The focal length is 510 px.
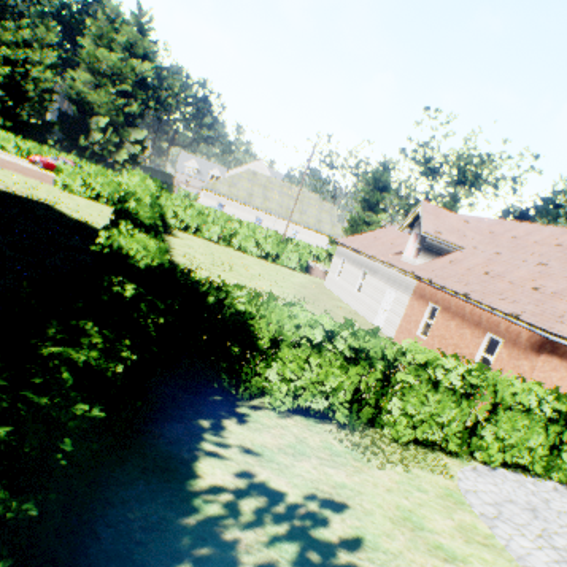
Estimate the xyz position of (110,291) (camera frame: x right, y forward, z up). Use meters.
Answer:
(-2.49, 7.55, -0.16)

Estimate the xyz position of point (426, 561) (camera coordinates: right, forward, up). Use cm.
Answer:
(211, 685, -409)

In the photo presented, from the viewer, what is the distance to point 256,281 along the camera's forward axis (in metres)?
28.8

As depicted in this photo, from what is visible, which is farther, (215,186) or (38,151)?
(215,186)

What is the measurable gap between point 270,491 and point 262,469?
641mm

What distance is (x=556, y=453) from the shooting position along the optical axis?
12305 millimetres

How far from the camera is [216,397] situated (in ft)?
34.0

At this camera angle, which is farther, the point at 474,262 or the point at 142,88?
the point at 142,88

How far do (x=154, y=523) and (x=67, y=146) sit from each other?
3446 inches

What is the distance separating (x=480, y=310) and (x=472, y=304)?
0.44 metres

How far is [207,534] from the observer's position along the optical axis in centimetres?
593

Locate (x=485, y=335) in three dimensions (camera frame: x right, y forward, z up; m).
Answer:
(7.55, 18.60, -2.01)

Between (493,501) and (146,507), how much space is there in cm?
734

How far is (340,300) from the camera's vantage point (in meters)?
34.1

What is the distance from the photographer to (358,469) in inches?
362

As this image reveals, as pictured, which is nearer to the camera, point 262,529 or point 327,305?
point 262,529

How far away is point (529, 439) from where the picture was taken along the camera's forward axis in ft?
37.7

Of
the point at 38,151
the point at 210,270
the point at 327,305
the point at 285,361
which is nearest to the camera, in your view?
the point at 285,361

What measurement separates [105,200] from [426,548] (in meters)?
36.6

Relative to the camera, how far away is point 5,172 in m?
37.4

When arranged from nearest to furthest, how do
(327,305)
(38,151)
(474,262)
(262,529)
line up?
1. (262,529)
2. (474,262)
3. (327,305)
4. (38,151)

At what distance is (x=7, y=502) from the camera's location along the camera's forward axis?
257 cm

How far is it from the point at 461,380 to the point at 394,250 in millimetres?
20409
